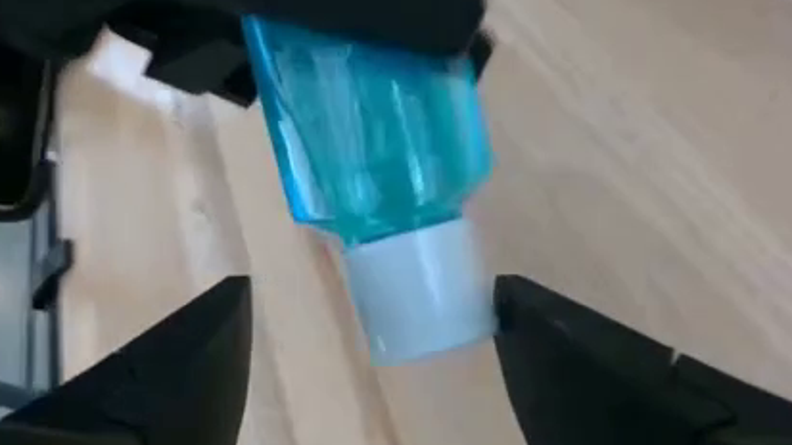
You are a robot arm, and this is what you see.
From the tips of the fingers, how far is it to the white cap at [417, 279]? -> Something like 0.6 in.
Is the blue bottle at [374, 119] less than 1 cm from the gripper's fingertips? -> no
